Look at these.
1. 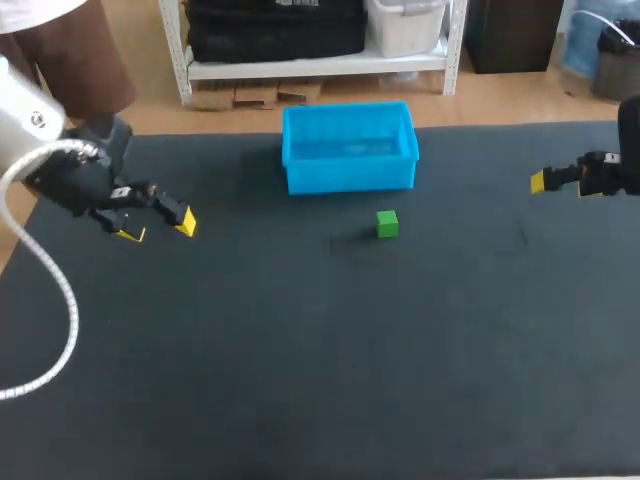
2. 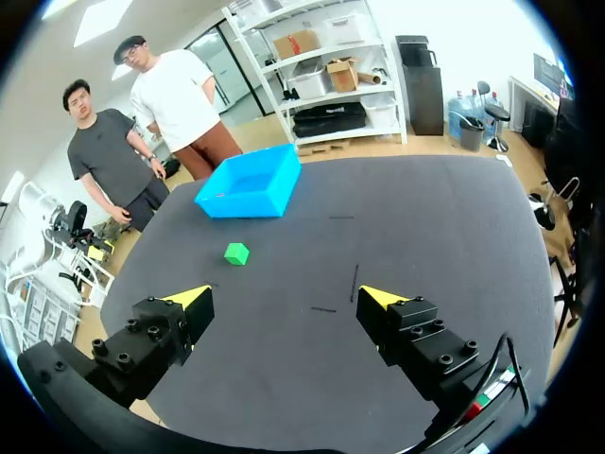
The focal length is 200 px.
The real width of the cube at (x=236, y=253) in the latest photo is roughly 1.7 in.
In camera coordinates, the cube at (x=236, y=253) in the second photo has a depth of 13.7 in.
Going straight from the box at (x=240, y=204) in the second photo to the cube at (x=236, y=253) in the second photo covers 4.2 in.
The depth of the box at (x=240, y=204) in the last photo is 16.0 in.
